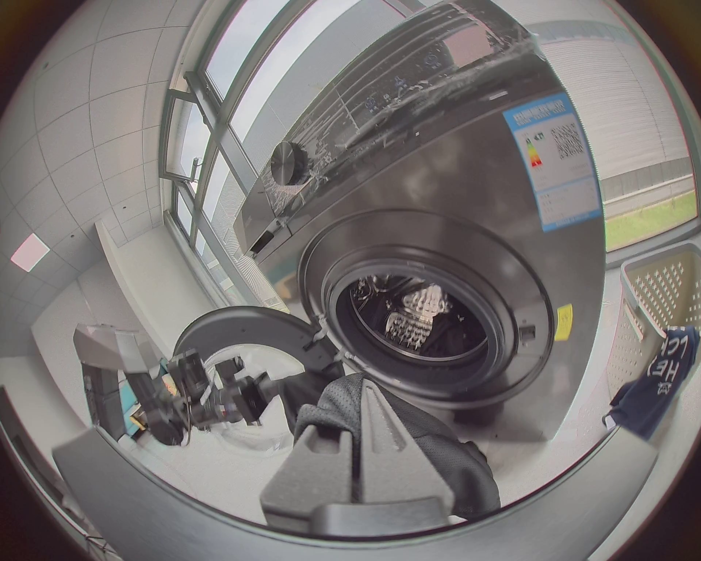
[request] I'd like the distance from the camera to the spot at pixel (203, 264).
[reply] Roughly 311.0 centimetres
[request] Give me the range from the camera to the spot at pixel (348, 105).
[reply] Roughly 14.9 centimetres
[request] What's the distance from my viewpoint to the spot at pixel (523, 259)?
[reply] Roughly 14.8 centimetres
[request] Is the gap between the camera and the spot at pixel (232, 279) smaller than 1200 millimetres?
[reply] No
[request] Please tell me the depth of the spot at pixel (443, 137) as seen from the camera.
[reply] Roughly 13.0 centimetres
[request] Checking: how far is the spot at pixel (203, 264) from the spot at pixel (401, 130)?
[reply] Roughly 416.8 centimetres
